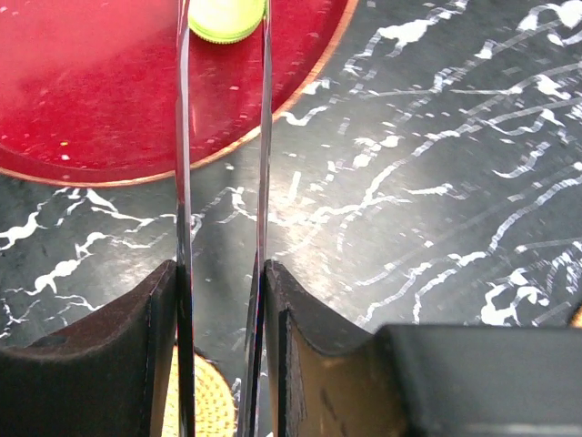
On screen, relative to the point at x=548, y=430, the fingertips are higher.
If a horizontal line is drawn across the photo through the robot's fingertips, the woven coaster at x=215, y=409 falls below it.
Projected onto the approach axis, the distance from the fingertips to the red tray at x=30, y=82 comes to 12.8 centimetres.
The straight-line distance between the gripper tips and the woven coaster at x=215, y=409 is 13.5 centimetres.
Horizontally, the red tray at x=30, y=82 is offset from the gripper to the left.
